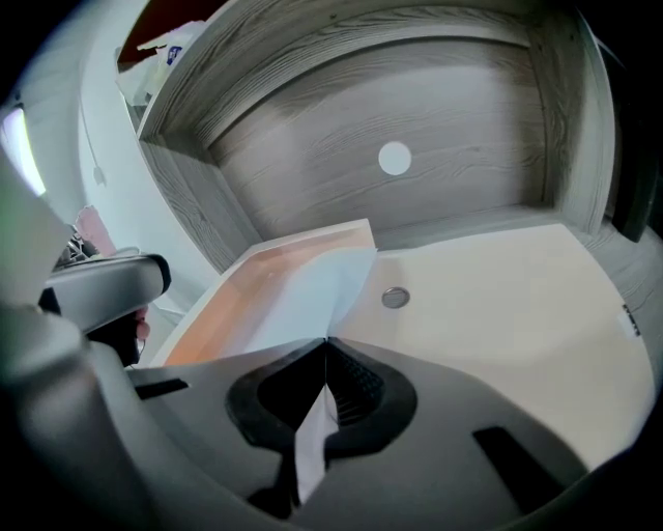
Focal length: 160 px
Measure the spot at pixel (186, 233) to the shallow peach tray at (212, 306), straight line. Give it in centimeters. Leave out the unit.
13
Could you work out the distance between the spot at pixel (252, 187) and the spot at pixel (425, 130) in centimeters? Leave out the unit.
31
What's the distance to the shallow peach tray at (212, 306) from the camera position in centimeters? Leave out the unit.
18
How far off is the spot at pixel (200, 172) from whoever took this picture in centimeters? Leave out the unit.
21
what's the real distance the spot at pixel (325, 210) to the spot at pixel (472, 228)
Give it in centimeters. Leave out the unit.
25
